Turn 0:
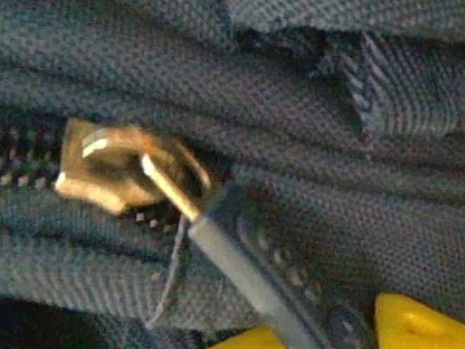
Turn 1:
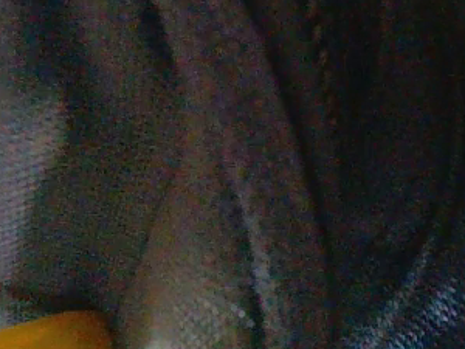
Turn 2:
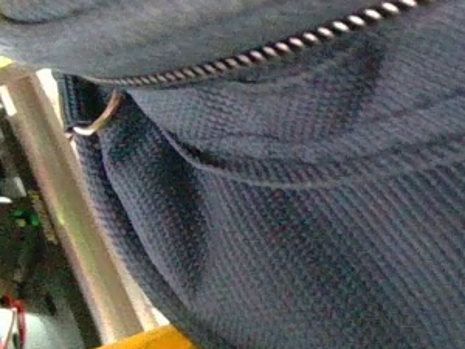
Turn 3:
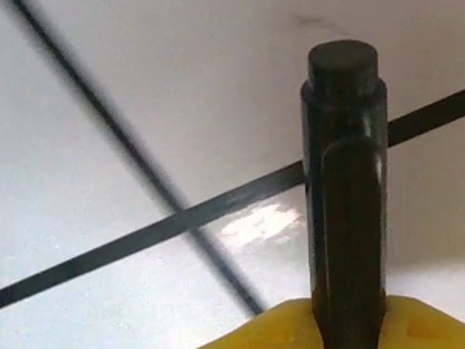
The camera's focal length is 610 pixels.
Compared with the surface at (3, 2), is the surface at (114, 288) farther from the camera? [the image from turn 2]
Yes.
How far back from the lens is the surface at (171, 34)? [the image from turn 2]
0.073 m.
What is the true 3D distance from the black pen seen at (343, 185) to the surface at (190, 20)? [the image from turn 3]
0.034 m.
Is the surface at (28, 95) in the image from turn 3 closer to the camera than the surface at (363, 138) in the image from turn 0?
No.
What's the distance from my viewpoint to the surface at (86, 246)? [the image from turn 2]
0.397 m.
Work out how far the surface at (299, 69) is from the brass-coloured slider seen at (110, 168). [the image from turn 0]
0.026 m.
